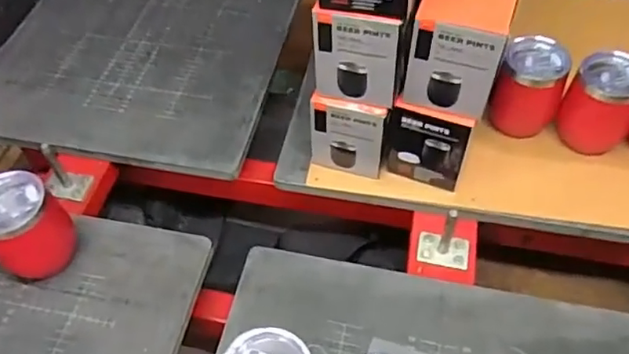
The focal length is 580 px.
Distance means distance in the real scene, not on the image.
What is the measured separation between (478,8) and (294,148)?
1.028ft

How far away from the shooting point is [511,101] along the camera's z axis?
28.96 inches

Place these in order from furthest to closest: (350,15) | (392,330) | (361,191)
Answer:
(361,191) > (392,330) > (350,15)

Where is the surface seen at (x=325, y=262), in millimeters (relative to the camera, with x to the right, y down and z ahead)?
(12, 97, 658)

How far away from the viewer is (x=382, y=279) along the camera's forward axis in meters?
0.642

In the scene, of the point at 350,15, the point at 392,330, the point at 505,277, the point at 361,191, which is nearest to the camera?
the point at 350,15

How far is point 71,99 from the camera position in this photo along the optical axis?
2.741 feet

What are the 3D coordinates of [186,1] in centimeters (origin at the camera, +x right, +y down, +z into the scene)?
(-22.1, -30.1, 97.9)

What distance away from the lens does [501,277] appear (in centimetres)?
85.7

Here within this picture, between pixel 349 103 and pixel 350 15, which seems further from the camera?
pixel 349 103

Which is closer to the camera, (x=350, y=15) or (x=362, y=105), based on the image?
(x=350, y=15)

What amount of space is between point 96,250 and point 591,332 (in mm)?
554

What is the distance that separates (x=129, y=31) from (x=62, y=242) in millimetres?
418

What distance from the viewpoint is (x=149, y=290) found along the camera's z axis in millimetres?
649

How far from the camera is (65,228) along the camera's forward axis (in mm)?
646

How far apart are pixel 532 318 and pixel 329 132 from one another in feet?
1.000

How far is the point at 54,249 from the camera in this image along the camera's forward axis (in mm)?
631

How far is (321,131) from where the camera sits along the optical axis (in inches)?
27.33

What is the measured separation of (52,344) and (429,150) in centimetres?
47.0

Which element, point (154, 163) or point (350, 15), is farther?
point (154, 163)

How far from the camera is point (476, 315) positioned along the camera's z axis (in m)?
0.623

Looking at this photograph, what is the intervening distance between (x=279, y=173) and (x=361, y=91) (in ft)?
0.601

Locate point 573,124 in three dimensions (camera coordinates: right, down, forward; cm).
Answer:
(33.2, -6.8, 74.4)
